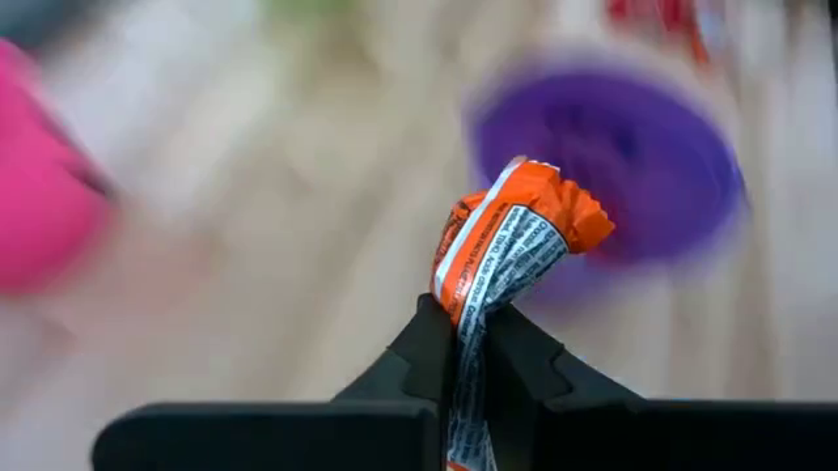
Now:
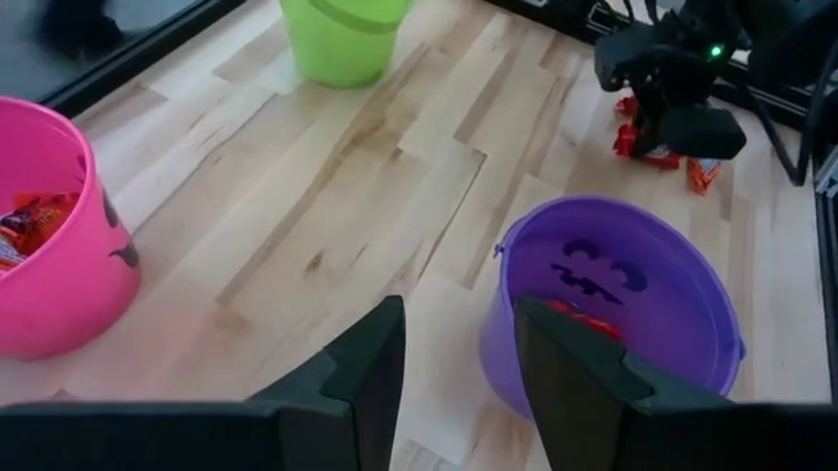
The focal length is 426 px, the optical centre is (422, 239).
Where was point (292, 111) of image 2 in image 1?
[250, 23]
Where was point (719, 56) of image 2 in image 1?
moved
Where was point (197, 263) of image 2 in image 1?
[162, 183]
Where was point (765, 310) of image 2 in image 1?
[779, 179]
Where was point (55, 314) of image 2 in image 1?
[5, 230]
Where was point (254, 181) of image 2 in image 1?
[216, 97]
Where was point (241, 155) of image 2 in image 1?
[199, 72]
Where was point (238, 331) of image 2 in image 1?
[212, 244]
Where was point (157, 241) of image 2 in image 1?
[120, 165]
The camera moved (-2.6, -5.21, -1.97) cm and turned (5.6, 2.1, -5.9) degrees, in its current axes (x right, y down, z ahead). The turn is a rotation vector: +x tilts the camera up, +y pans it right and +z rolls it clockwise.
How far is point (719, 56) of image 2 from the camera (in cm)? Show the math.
In image 1: it moved, so can't triangulate
Estimated depth ≈ 36.4 cm
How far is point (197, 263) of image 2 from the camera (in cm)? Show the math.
In image 1: (162, 183)
Lens distortion: small
Without the rotation = (162, 183) rotated by (-5.6, -2.1, 5.9) degrees = (148, 197)
Shift in y = 197 − 263 = -66 px
Pixels from centre = 197 − 239 = -42 px
Depth = (focal length × move down − pixels from centre × move ahead) / shift = (426 × (-5.21) − (-42) × (-1.97)) / (-66) = (-2219.46 − 82.74) / (-66) = -2302.2 / (-66) = 34.9 cm
